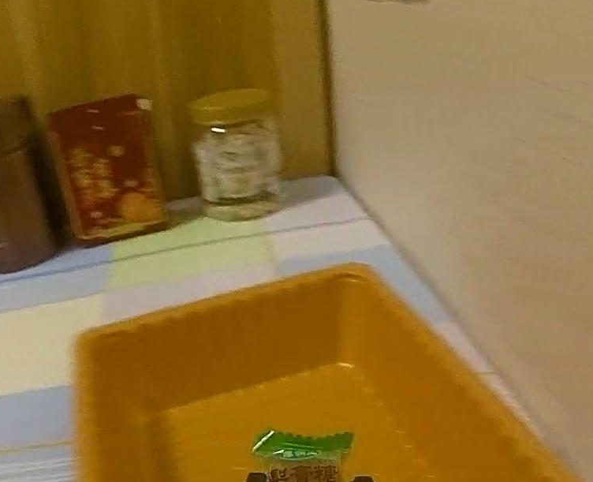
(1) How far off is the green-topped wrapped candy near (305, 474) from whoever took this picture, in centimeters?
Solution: 13.7 centimeters
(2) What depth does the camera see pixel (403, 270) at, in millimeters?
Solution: 550 millimeters
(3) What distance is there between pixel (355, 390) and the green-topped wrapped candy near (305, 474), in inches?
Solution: 10.4 inches
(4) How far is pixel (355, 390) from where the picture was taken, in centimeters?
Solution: 39.5 centimeters
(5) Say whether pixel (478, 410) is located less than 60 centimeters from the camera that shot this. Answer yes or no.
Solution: yes
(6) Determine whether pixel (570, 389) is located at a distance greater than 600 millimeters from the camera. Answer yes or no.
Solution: no
